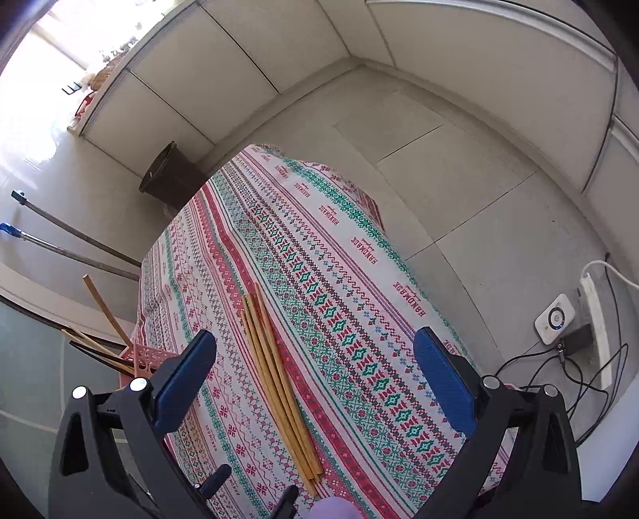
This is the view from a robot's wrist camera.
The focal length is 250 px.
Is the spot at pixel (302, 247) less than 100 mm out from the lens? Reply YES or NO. NO
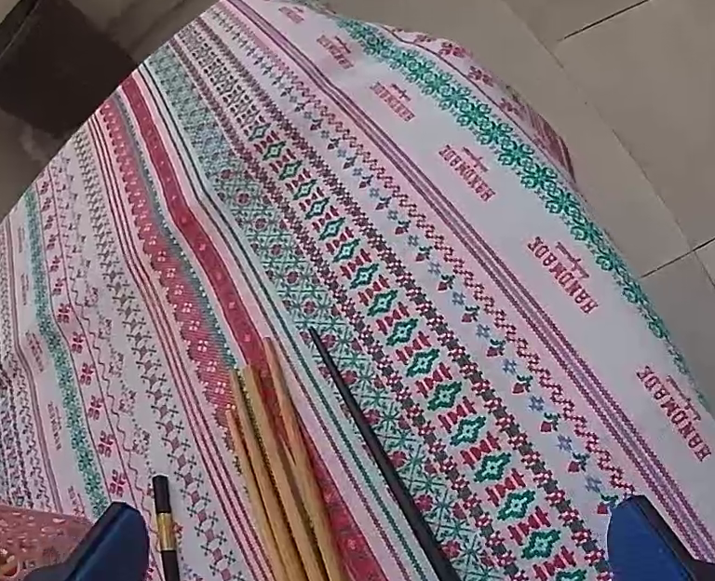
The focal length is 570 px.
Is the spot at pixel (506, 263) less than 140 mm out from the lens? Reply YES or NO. NO
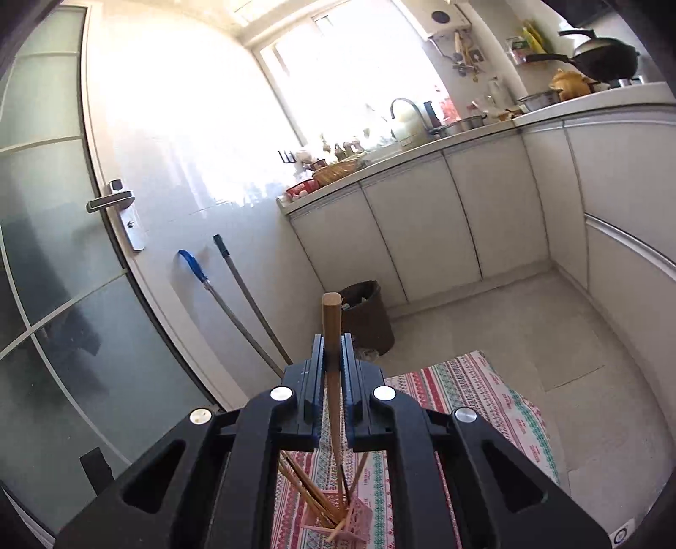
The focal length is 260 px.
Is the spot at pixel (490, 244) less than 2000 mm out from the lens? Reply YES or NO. YES
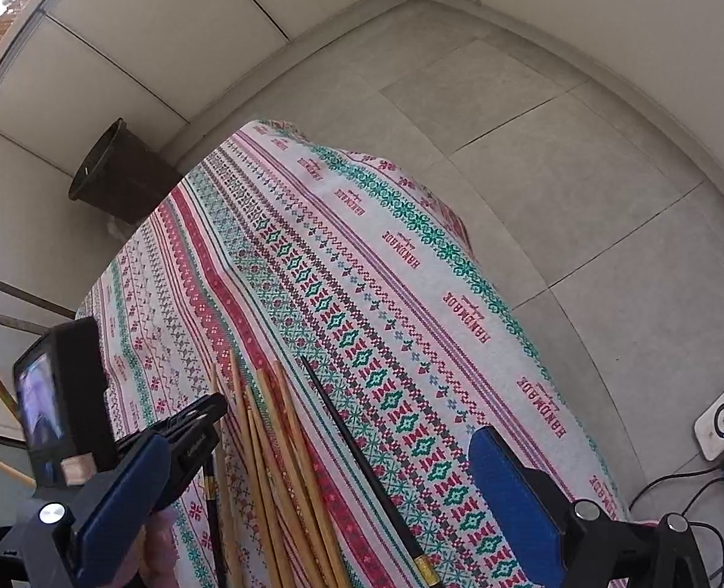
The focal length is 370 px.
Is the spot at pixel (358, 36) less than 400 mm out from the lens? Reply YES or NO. NO
